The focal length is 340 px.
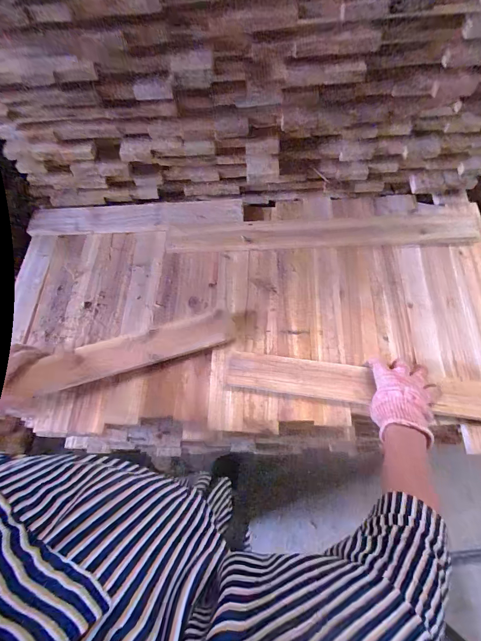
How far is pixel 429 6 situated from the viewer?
1.572 ft

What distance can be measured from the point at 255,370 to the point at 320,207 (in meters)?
0.415

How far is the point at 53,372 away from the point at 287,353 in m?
0.415

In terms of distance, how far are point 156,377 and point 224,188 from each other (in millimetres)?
436

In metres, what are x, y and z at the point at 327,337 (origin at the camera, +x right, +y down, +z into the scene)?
(0.163, 0.032, 0.634)

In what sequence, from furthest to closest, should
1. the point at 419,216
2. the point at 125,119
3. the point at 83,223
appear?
the point at 83,223 → the point at 419,216 → the point at 125,119

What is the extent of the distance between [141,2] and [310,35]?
0.806ft

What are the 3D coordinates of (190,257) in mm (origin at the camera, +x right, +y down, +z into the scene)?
(-106, -132, 718)

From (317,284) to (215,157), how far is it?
0.331 metres

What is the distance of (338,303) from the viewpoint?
657mm

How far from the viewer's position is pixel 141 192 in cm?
77.7

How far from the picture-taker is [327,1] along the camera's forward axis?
46.2 centimetres

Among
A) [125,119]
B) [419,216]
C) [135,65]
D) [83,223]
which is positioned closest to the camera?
[135,65]

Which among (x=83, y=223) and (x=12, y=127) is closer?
(x=12, y=127)

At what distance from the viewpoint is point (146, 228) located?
750 millimetres

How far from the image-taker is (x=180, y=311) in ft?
2.218

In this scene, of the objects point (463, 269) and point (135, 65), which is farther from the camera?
point (463, 269)

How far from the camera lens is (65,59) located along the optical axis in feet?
1.813

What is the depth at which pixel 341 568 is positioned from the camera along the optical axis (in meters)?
0.276

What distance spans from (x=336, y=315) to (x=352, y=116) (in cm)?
36.3

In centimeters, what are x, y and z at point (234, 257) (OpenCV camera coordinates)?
(-1.2, -13.3, 71.4)

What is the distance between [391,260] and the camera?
2.234 feet

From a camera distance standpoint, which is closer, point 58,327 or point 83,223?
point 58,327
